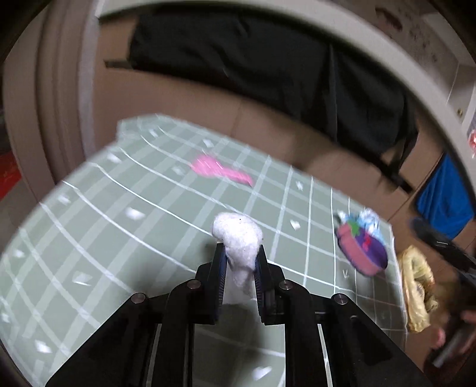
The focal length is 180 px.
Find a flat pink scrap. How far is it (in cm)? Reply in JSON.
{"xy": [222, 173], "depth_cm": 28.0}
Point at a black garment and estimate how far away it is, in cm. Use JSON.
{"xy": [268, 65], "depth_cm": 24.0}
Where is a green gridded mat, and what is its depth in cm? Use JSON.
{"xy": [119, 226], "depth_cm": 16.5}
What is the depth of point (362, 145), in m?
0.276
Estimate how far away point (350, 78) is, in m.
0.212
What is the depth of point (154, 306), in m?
0.067
